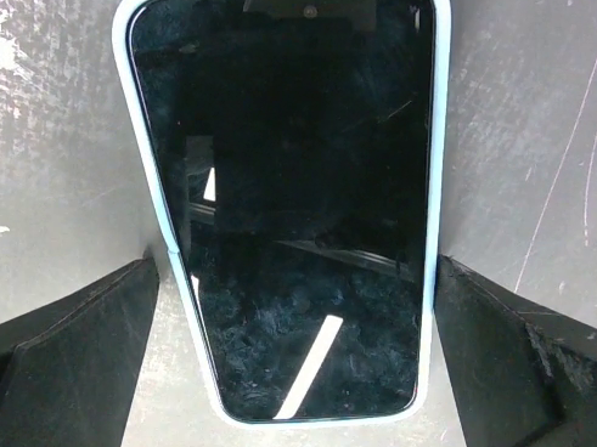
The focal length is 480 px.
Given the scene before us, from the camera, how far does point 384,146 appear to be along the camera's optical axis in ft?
0.393

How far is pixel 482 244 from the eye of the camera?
0.487 ft

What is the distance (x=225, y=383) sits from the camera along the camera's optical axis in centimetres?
16.5

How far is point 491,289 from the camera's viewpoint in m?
0.113

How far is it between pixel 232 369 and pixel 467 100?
112mm

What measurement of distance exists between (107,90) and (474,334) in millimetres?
109

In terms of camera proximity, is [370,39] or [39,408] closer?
[39,408]

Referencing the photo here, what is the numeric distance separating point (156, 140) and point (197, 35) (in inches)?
1.12

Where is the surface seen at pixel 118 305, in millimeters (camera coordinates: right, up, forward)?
(-45, -20, 118)

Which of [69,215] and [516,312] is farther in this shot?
[69,215]

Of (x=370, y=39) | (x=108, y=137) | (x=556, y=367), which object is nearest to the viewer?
(x=556, y=367)

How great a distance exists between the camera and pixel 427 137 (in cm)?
12.0

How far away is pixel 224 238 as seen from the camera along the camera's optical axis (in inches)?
5.27

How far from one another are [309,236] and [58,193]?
0.073 metres

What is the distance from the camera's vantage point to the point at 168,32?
0.104 meters

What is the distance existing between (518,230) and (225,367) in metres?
0.104

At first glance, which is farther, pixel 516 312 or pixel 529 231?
pixel 529 231

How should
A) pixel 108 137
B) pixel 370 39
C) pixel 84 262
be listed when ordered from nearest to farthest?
pixel 370 39 → pixel 108 137 → pixel 84 262

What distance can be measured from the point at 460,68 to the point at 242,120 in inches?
2.21

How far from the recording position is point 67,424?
9.3 cm

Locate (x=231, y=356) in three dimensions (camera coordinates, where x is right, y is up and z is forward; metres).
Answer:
(-0.022, -0.044, 0.158)

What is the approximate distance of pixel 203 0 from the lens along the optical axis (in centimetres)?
10.1

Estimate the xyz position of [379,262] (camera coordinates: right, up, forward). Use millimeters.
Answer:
(24, -11, 139)
